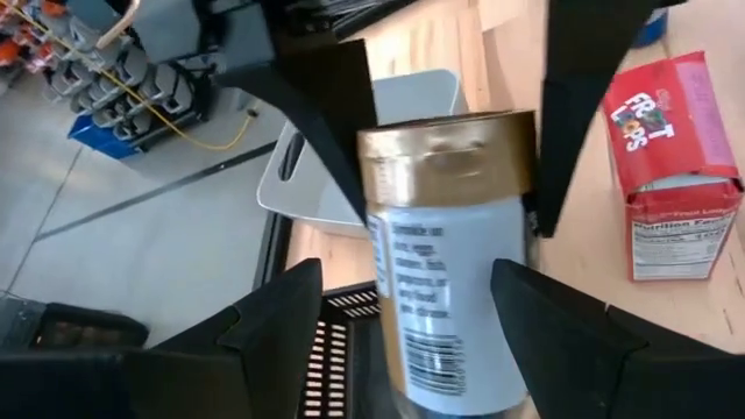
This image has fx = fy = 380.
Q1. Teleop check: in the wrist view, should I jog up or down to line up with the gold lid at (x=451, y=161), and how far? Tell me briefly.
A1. The gold lid at (x=451, y=161) is 0.033 meters up.

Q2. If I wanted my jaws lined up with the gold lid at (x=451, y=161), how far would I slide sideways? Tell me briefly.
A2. It comes to 0.010 meters right.

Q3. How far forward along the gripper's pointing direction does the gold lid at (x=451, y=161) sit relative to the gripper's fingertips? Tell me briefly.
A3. Around 0.005 meters forward.

